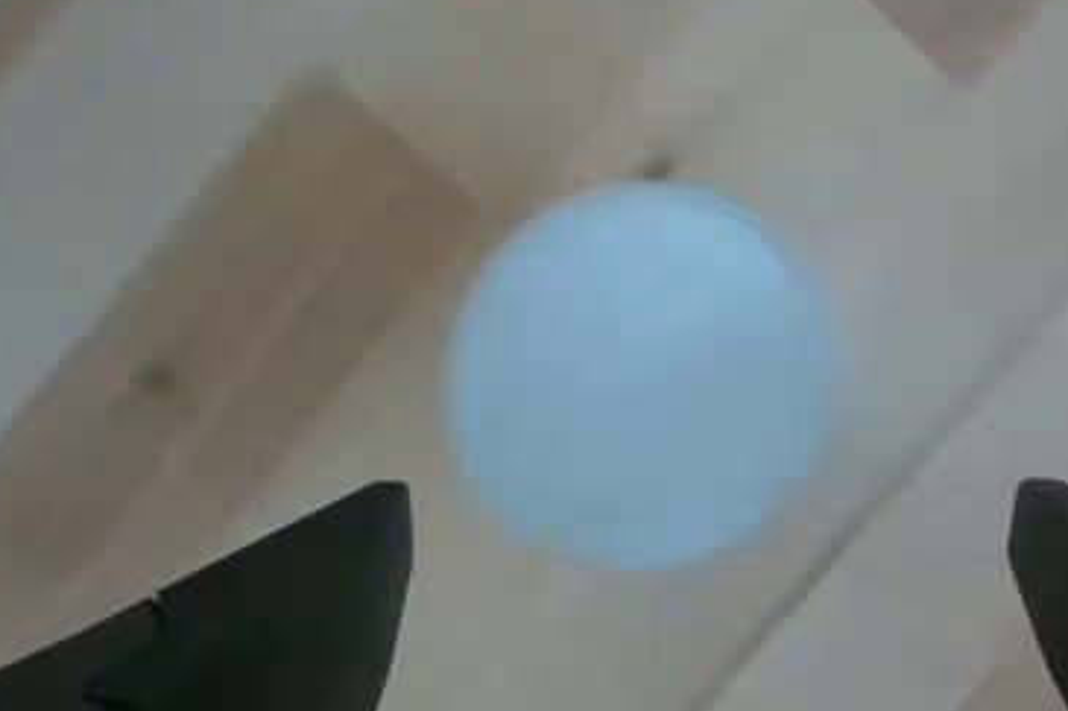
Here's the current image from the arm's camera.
6 centimetres wide hole, the white cap pass or not
Reply YES or NO.
Answer: YES
At what distance from the camera does the white cap appear (centimetres)? Answer in a sentence.
Answer: The camera's distance to the white cap comes out to 10.6 centimetres.
